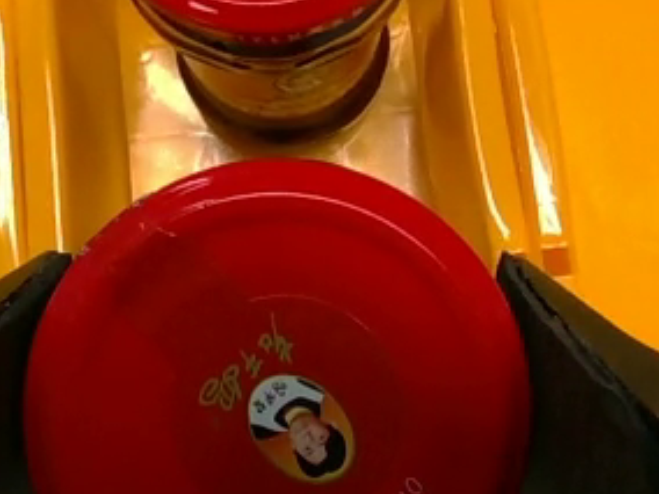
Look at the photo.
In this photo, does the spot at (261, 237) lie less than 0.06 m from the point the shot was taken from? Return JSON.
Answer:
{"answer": false}
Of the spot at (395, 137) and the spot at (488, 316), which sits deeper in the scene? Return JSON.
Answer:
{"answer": "spot at (395, 137)"}
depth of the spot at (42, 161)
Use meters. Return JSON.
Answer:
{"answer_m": 0.220}
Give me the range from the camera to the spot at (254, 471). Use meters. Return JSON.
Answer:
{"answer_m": 0.117}
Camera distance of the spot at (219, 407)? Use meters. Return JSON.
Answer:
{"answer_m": 0.117}
